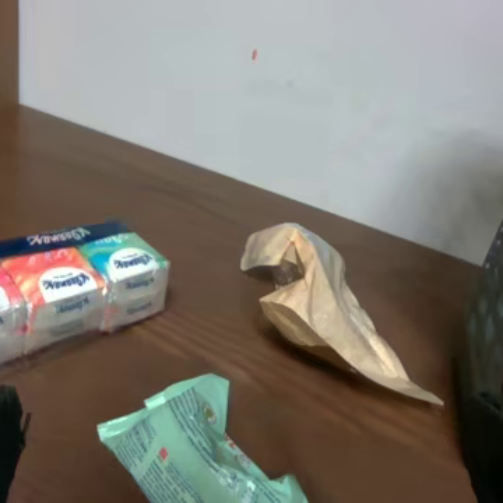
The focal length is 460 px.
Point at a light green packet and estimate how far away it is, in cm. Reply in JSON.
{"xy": [169, 442], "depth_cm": 23.5}
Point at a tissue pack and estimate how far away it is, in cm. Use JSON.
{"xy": [57, 280], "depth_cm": 29.6}
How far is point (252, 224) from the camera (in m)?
0.548
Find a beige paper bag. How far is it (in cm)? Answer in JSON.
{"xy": [315, 312], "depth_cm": 34.3}
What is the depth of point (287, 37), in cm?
54.7
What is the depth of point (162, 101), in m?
0.633
